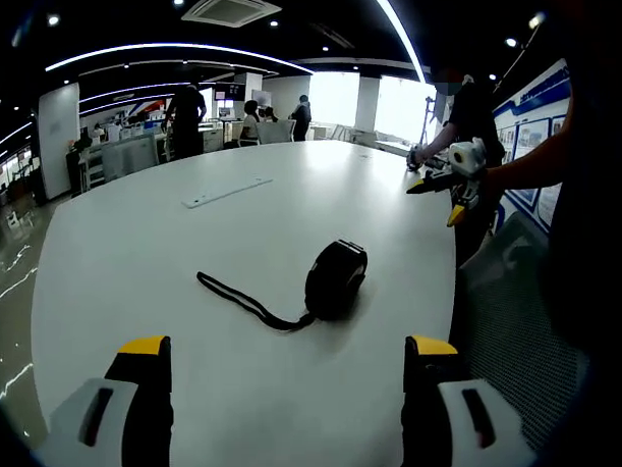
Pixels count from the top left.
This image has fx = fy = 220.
Question: What's the distance to the spot at (240,158) from the camera position?
A. 14.2 inches B. 60.3 inches C. 37.3 inches D. 23.0 inches
Answer: C

Question: Along the viewing direction, how far away is the spot at (301,422)?
A. 9.3 inches B. 5.4 inches
Answer: B

Question: What's the distance to the spot at (142,251) from the camera position?
A. 7.0 inches B. 11.8 inches
Answer: B

Question: What distance is there between the spot at (301,422) and the spot at (142,251)?
A. 14.5 inches B. 7.6 inches
Answer: A

Question: How far away from the viewer does the spot at (308,415) sit?
A. 8.1 inches B. 2.8 inches C. 4.0 inches D. 5.7 inches
Answer: D

Question: Depth reading at the spot at (342,416)?
A. 15.6 inches B. 9.5 inches C. 5.7 inches
Answer: C

Question: The spot at (407,300) or the spot at (384,82): which one is farther away from the camera?
A. the spot at (407,300) B. the spot at (384,82)
Answer: B

